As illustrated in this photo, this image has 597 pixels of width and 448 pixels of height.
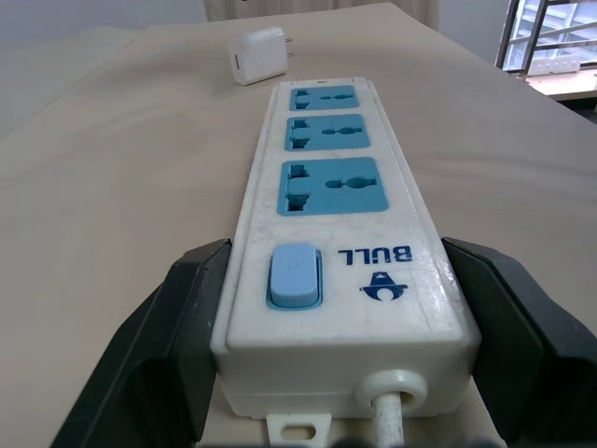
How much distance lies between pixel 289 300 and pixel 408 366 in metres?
0.028

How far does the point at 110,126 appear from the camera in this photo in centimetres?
25.5

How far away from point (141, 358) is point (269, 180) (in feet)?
0.266

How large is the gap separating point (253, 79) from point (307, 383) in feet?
0.903

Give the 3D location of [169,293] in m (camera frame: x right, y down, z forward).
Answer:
(-0.025, 0.013, 0.071)

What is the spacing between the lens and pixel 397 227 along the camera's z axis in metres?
0.101

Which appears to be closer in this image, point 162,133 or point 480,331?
point 480,331

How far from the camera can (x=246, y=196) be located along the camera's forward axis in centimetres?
12.2

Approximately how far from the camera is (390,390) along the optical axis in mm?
76

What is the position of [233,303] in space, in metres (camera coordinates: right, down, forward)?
(-0.014, 0.018, 0.082)

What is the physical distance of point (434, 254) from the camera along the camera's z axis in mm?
91

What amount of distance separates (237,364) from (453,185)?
0.128m

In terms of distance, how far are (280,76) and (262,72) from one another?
2.2 centimetres

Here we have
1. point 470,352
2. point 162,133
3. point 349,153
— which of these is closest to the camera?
point 470,352

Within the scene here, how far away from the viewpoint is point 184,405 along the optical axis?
0.209 ft

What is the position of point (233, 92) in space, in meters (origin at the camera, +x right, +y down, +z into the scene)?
(-0.051, -0.105, 0.291)

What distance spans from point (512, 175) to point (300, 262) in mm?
131

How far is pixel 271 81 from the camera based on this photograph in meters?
0.309

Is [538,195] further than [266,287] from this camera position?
Yes

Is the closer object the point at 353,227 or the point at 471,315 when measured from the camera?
the point at 471,315

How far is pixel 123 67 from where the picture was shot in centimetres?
38.9

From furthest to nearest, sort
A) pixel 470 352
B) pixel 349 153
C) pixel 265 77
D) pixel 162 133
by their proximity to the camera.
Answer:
pixel 265 77 → pixel 162 133 → pixel 349 153 → pixel 470 352

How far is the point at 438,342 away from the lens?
0.072 metres
